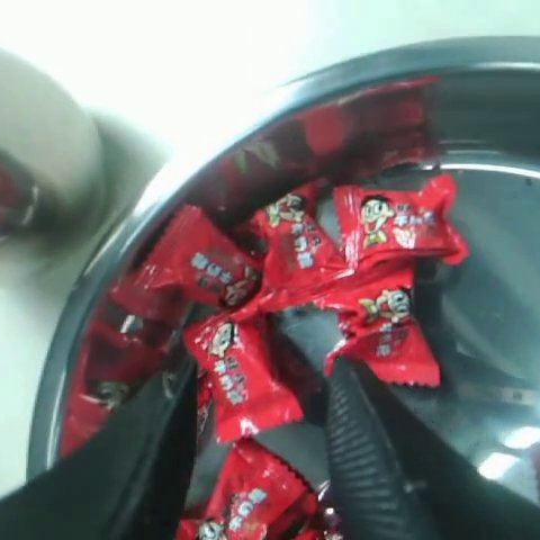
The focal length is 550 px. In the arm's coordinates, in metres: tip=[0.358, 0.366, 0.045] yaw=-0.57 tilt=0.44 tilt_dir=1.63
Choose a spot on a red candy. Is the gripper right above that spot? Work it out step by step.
Red candy: pixel (253, 402)
Where the gripper would land: (308, 347)
Error right in the picture ≈ -0.013 m
Error up in the picture ≈ -0.014 m
Picture right, in the arm's axes = (cos(yaw), sin(yaw)) = (cos(-0.57), sin(-0.57)) = (0.842, -0.540)
Picture up, in the arm's axes = (-sin(yaw), cos(yaw)) = (0.540, 0.842)
Move = error right × picture right + error up × picture up = -0.013 × (0.842, -0.540) + (-0.014) × (0.540, 0.842) = (-0.019, -0.005) m
Goal = tip + move = (0.358, 0.366) + (-0.019, -0.005) = (0.339, 0.361) m
Distance to move = √((-0.019)² + (-0.005)²) = 0.01965 m
Lined up (within 0.02 m)? 0.01965 < 0.02, so yes
